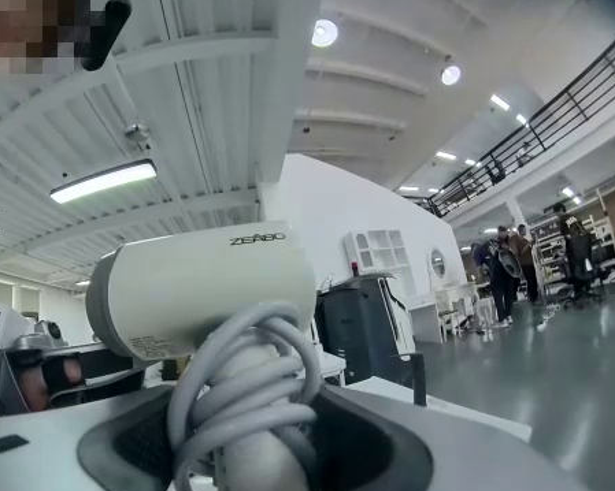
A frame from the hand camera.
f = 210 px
**Question:** Find out if the surface at (343, 354) is farther than 0.8 meters from the camera
**Answer:** yep

**Question:** Find out if the surface at (438, 292) is farther than 2 meters from the camera
**Answer:** yep

**Question:** Find out if the surface at (185, 218) is farther than 2 meters from the camera
**Answer:** yep

